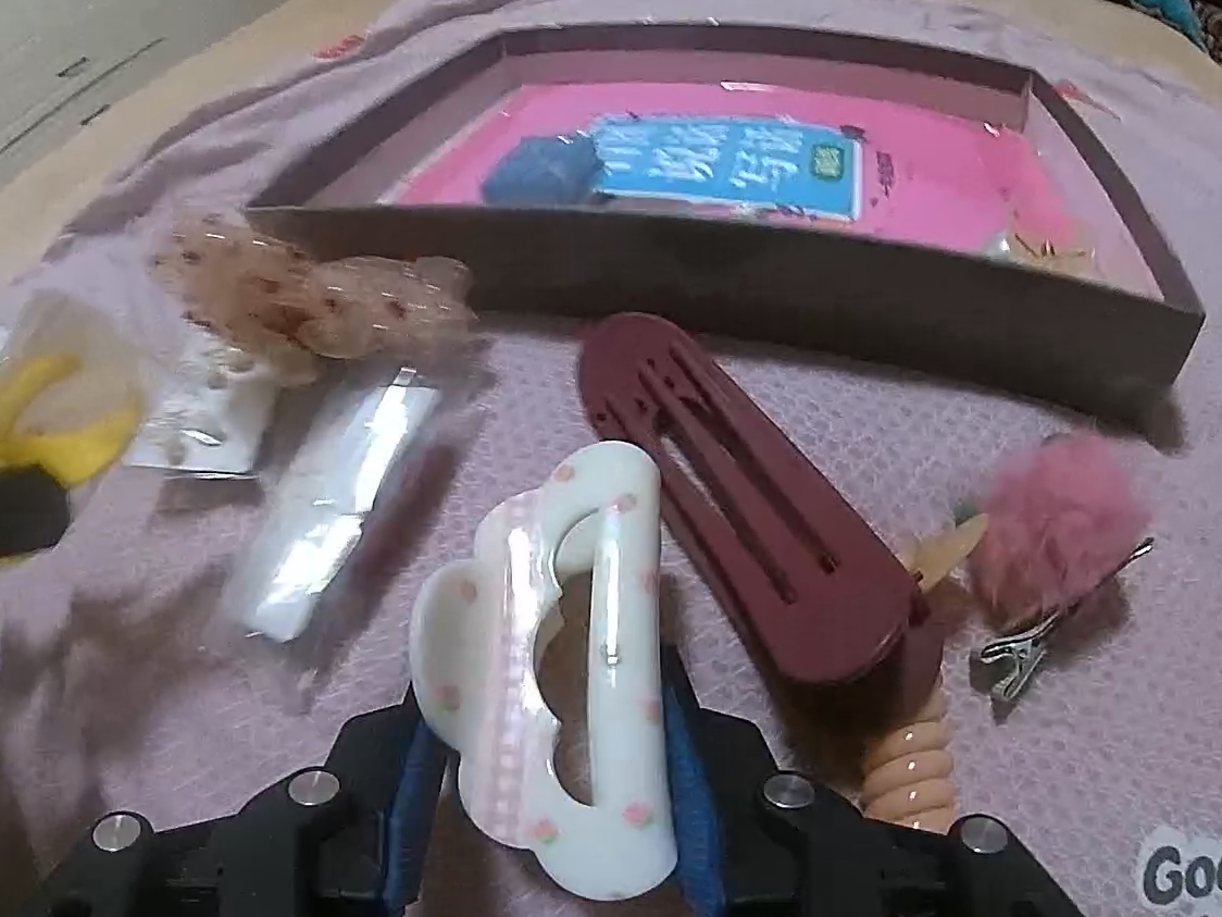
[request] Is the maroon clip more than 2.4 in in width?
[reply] Nope.
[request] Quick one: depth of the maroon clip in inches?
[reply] 4.3
